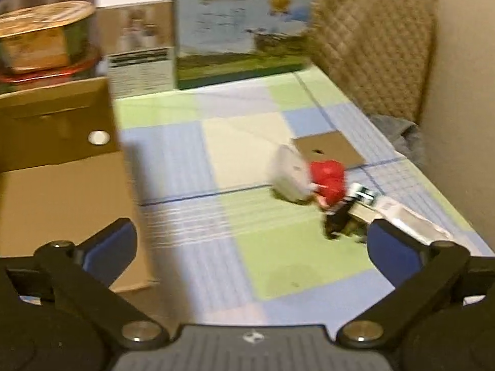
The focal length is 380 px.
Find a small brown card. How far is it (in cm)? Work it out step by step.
Pixel: (330, 144)
Edges: (292, 141), (358, 152)
Apparent size = √((358 − 292)² + (152 − 141)²) = 67 px
True size ≈ 10.5 cm
Depth = focal length × true size ÷ apparent size = 380 × 10.5 ÷ 67 = 59.6 cm
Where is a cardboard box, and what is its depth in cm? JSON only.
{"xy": [243, 23], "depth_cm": 69.0}
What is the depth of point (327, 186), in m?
0.481
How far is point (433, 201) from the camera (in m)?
0.503
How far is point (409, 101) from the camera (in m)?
1.054
